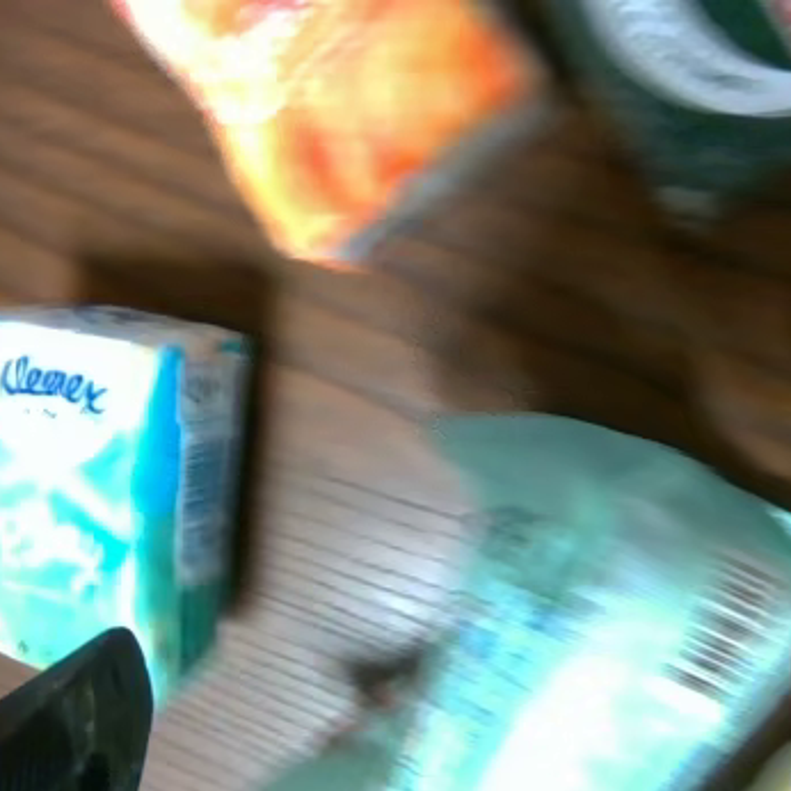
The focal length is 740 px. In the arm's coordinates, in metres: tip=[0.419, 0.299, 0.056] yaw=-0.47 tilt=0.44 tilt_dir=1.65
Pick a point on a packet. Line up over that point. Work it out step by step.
Packet: pixel (106, 387)
Spot straight below the gripper: (483, 626)
Error right in the picture ~ -0.073 m
Error up in the picture ~ 0.036 m
Picture right, in the arm's axes = (cos(yaw), sin(yaw)) = (cos(-0.47), sin(-0.47)) = (0.892, -0.453)
Picture up, in the arm's axes = (-sin(yaw), cos(yaw)) = (0.453, 0.892)
Move = error right * picture right + error up * picture up = -0.073 * (0.892, -0.453) + 0.036 * (0.453, 0.892) = (-0.049, 0.065) m
Target = tip + move = (0.419, 0.299) + (-0.049, 0.065) = (0.370, 0.364) m
Distance to move = sqrt((-0.049)**2 + 0.065**2) = 0.081 m
Lined up before moving (within 0.02 m)? 0.081 >= 0.02, so no
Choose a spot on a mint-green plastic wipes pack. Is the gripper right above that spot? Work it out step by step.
Mint-green plastic wipes pack: pixel (604, 670)
Spot straight below the gripper: (483, 626)
Error right in the picture ~ 0.019 m
Error up in the picture ~ -0.008 m
Picture right, in the arm's axes = (cos(yaw), sin(yaw)) = (cos(-0.47), sin(-0.47)) = (0.892, -0.453)
Picture up, in the arm's axes = (-sin(yaw), cos(yaw)) = (0.453, 0.892)
Move = error right * picture right + error up * picture up = 0.019 * (0.892, -0.453) + (-0.008) * (0.453, 0.892) = (0.013, -0.016) m
Target = tip + move = (0.419, 0.299) + (0.013, -0.016) = (0.432, 0.283) m
Distance to move = sqrt(0.013**2 + (-0.016)**2) = 0.021 m
Lined up (within 0.02 m)? 0.021 >= 0.02, so no
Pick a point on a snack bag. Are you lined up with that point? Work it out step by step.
Snack bag: pixel (355, 92)
Spot straight below the gripper: (483, 626)
Error right in the picture ~ -0.021 m
Error up in the picture ~ 0.083 m
Picture right, in the arm's axes = (cos(yaw), sin(yaw)) = (cos(-0.47), sin(-0.47)) = (0.892, -0.453)
Picture up, in the arm's axes = (-sin(yaw), cos(yaw)) = (0.453, 0.892)
Move = error right * picture right + error up * picture up = -0.021 * (0.892, -0.453) + 0.083 * (0.453, 0.892) = (0.019, 0.084) m
Target = tip + move = (0.419, 0.299) + (0.019, 0.084) = (0.438, 0.383) m
Distance to move = sqrt(0.019**2 + 0.084**2) = 0.086 m
Lined up (within 0.02 m)? 0.086 >= 0.02, so no
